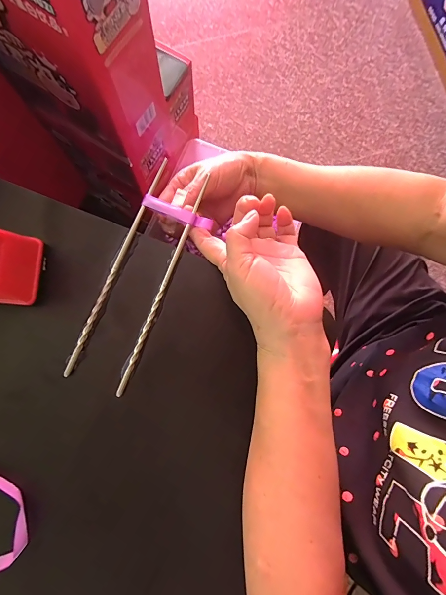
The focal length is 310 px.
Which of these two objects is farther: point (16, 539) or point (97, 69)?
point (97, 69)

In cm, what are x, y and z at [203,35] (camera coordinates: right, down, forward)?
(-8.2, -107.7, 127.2)

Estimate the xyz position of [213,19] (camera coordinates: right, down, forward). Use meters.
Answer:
(-0.040, -1.148, 1.282)

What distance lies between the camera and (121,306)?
0.29 metres

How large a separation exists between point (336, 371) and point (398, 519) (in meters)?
0.26

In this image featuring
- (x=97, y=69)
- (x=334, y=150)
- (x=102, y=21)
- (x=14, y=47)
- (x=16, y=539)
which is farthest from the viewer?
(x=334, y=150)

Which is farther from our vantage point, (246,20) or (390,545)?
(246,20)

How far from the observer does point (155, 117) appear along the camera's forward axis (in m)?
0.47

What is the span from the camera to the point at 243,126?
1.18m

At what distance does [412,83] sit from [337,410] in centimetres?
146.8

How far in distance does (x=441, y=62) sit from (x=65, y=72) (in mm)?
1579

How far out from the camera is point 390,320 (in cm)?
48.7

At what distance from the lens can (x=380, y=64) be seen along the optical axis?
4.132ft

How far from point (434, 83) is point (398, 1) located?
40.9 cm

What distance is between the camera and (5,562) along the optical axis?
0.25 meters

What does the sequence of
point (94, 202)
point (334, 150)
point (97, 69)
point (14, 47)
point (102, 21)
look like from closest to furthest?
point (102, 21), point (97, 69), point (14, 47), point (94, 202), point (334, 150)

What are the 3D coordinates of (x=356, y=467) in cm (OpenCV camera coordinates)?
(13.0, 16.5, 30.1)

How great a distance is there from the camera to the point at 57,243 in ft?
0.99

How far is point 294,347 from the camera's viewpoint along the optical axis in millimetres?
238

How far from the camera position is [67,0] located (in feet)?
0.86

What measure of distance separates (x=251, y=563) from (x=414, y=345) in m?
0.26

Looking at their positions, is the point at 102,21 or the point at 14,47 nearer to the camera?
the point at 102,21

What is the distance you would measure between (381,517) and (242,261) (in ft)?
0.74
